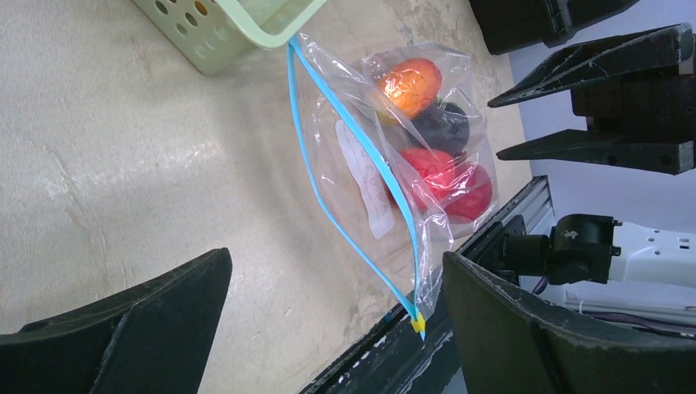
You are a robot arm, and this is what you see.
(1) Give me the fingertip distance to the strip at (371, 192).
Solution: 21.4 centimeters from the fingertips.
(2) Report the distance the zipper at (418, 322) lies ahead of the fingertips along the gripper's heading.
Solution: Looks like 3.6 centimeters.
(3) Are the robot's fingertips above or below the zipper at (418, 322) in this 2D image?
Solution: The robot's fingertips appear above the zipper at (418, 322) in the 2D image.
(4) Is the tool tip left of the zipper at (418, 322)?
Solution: Yes.
